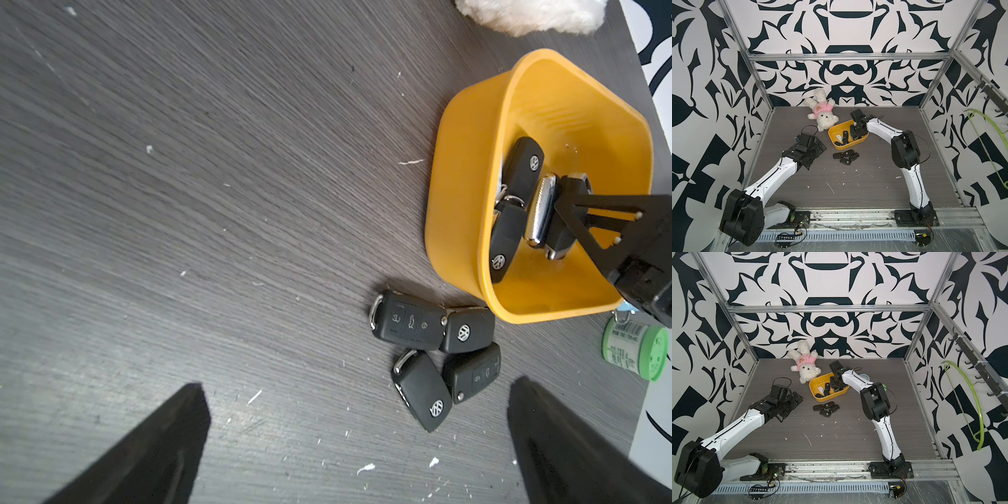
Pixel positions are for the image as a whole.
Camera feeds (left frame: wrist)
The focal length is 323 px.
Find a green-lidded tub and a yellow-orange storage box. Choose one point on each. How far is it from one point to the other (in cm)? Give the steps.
Green-lidded tub: pixel (635, 346), depth: about 41.2 cm
Yellow-orange storage box: pixel (460, 166), depth: about 21.0 cm
Gap across the image: about 34.4 cm
Depth gap = 41.2 - 21.0 = 20.2 cm
Straight-line distance = sqrt(gap across the image^2 + depth gap^2) = sqrt(34.4^2 + 20.2^2) = 39.9 cm
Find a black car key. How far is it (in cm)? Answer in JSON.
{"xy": [542, 211], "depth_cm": 29.8}
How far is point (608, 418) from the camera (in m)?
0.495
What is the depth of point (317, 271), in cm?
20.5
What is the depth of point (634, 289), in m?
0.208
